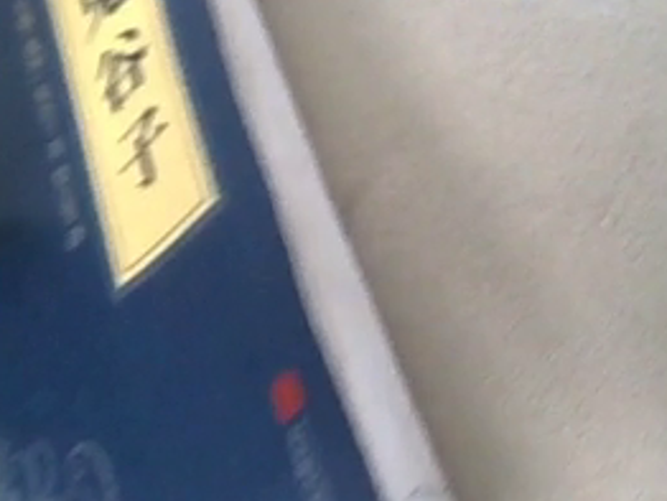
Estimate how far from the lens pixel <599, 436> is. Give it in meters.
0.168 m.
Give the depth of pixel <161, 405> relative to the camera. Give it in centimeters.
18.3 cm.
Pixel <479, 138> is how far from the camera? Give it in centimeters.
19.5 cm.
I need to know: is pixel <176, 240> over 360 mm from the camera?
No.
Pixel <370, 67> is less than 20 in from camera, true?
Yes.
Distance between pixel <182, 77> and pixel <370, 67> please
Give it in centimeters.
4.0 cm.
